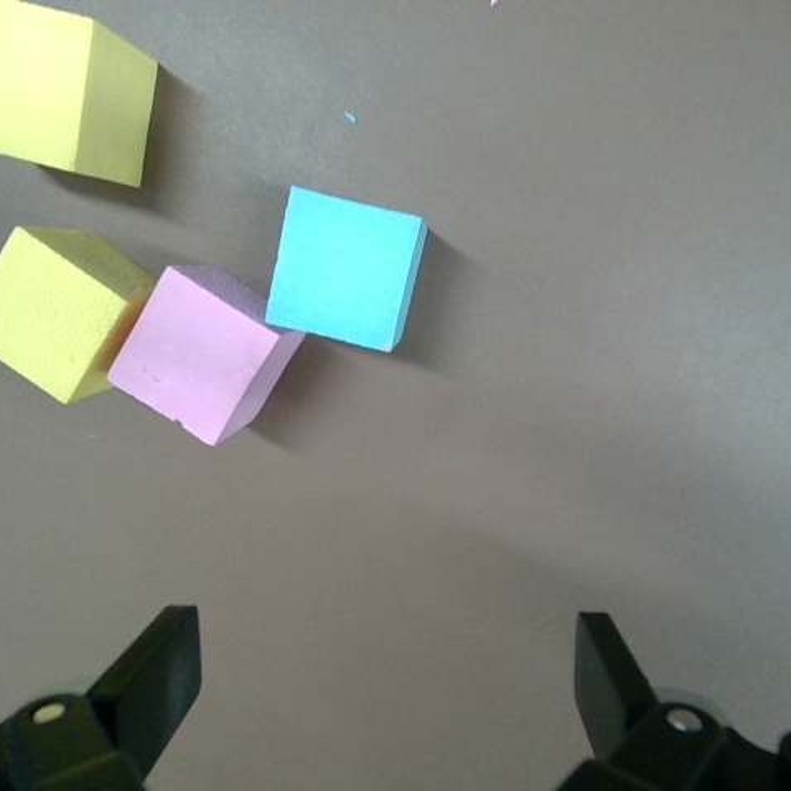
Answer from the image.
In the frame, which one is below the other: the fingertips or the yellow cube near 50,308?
the fingertips
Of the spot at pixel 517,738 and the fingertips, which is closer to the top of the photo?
the fingertips
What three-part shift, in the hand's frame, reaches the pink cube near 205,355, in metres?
0.093 left, then 0.072 up, then 0.136 forward
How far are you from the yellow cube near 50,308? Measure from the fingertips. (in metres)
0.231
